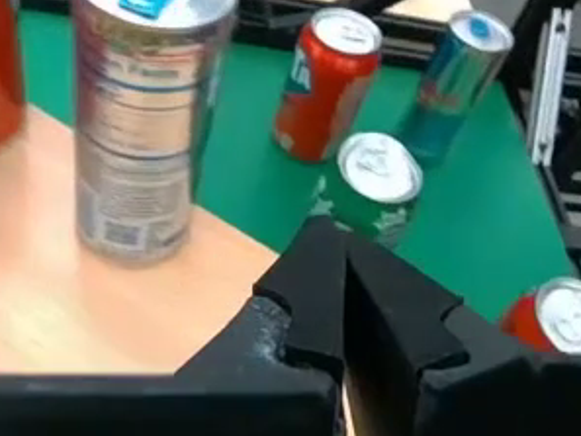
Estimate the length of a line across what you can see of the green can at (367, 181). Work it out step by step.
Actual span ≈ 5.5 cm
Endpoints: (329, 165), (414, 202)
Span in the image = √((414 - 329)² + (202 - 165)²) = 93 px
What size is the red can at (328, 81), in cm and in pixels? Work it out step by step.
Actual span ≈ 12.8 cm
Endpoints: (303, 158), (351, 12)
Span in the image = √((351 - 303)² + (158 - 12)²) = 154 px
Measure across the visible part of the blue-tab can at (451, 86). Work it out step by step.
Actual span ≈ 4.8 cm
Endpoints: (425, 72), (476, 100)
Span in the image = √((476 - 425)² + (100 - 72)²) = 58 px
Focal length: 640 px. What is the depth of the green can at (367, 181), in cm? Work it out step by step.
Distance = focal length · actual span / span in the image = 640 · 5.5 / 93 = 37.8 cm
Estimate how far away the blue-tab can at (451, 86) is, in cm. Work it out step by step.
Distance = focal length · actual span / span in the image = 640 · 4.8 / 58 = 53.0 cm
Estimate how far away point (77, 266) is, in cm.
27.8
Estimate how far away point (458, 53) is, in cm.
49.2
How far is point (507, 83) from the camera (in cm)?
67.8
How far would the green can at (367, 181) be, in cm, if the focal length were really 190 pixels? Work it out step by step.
Distance = focal length · actual span / span in the image = 190 · 5.5 / 93 = 11.2 cm
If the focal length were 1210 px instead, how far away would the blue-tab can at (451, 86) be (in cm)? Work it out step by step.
Distance = focal length · actual span / span in the image = 1210 · 4.8 / 58 = 100.1 cm
